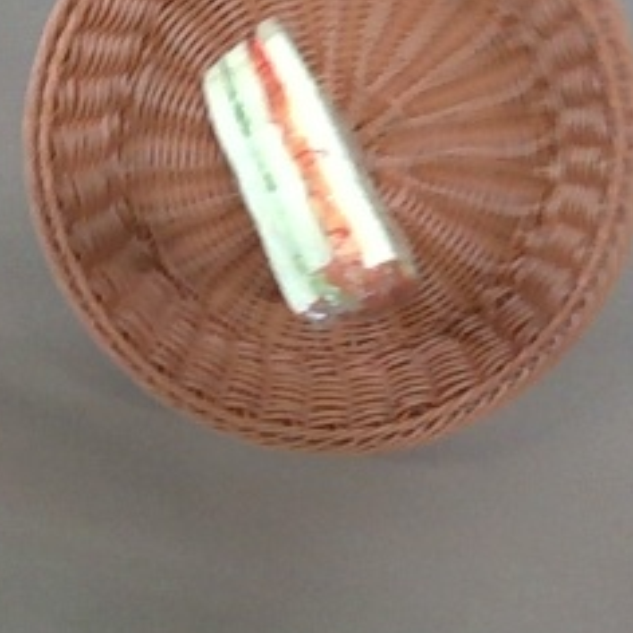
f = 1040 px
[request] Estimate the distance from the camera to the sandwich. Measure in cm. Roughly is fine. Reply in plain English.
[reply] Somewhere near 46 centimeters.
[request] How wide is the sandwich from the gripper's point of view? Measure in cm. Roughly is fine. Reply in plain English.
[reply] Maybe 5 centimeters.
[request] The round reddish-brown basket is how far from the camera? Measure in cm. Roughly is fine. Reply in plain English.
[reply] Depth: 51 centimeters.
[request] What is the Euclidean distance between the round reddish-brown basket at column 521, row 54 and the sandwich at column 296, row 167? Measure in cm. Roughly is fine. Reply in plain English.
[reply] roughly 14 centimeters
